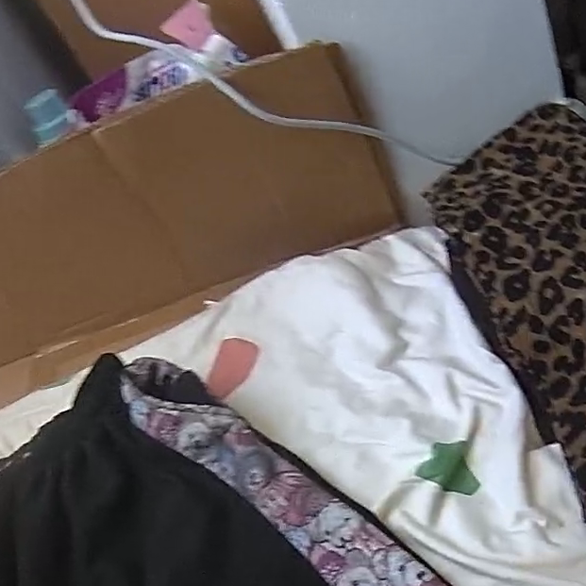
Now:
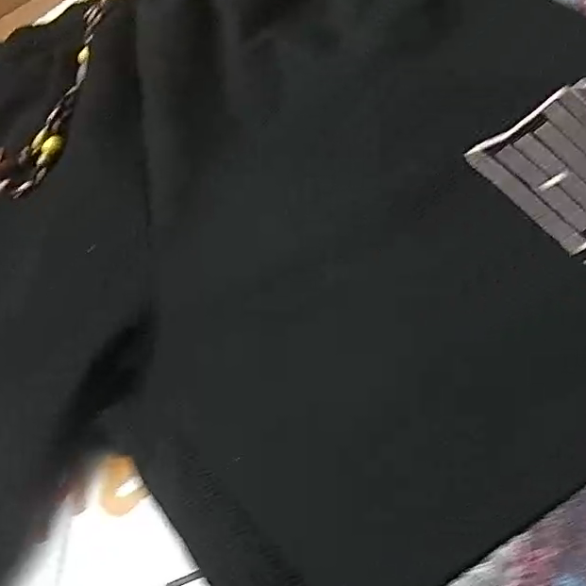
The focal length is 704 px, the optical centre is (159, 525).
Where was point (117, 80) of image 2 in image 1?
[2, 565]
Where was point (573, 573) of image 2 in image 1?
out of view
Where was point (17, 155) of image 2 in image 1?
out of view
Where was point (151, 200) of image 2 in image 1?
out of view
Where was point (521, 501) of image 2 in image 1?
out of view
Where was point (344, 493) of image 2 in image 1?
out of view
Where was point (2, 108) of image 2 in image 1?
out of view
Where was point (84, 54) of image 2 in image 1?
out of view
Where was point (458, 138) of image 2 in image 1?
out of view
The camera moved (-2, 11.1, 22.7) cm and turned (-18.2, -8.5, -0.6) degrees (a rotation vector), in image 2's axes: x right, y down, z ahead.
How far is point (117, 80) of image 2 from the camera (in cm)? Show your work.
In image 1: (2, 565)
Lens distortion: too large to triangulate
Depth by eye ~ 34.6 cm
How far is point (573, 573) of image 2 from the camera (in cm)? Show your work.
In image 1: out of view, so can't triangulate
Depth by eye ~ 16.6 cm
